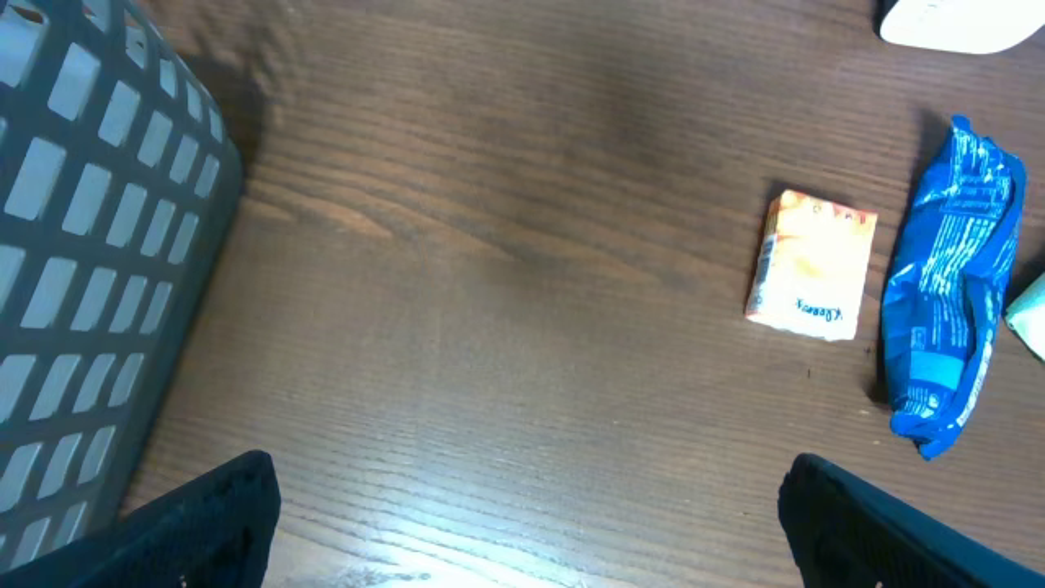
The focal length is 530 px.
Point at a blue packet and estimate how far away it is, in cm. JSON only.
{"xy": [956, 252], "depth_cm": 30.0}
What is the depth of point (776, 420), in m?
0.308
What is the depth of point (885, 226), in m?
0.324
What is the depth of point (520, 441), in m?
0.307
